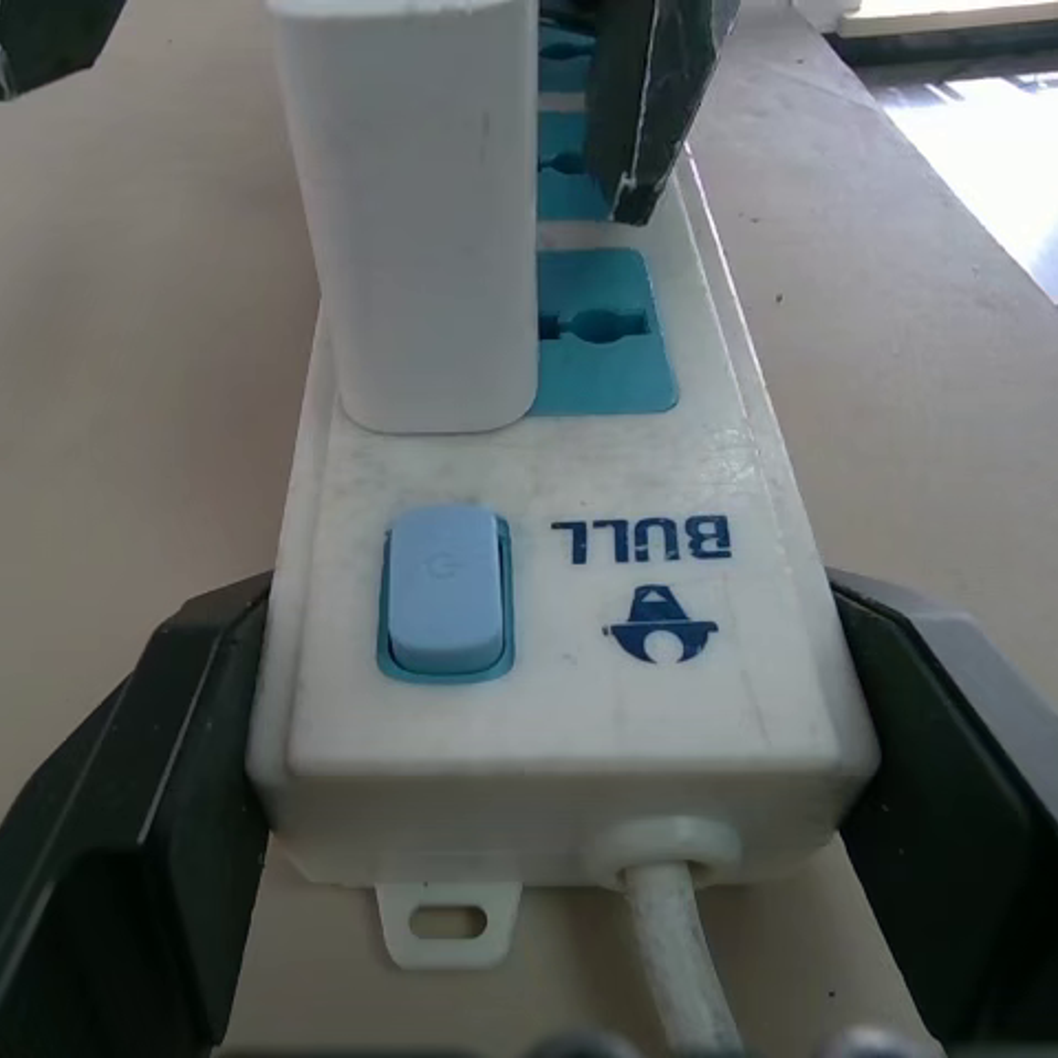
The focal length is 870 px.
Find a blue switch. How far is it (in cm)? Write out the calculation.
Location: (446, 567)
Opposite edges: (389, 590), (503, 590)
Span in pixels = 503 - 389 = 114 px
True span: about 1.1 cm
Depth = focal length * true span / span in pixels = 870 * 1.1 / 114 = 8.4 cm
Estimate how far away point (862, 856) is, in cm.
8.0
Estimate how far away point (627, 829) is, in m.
0.083
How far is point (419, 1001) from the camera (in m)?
0.094
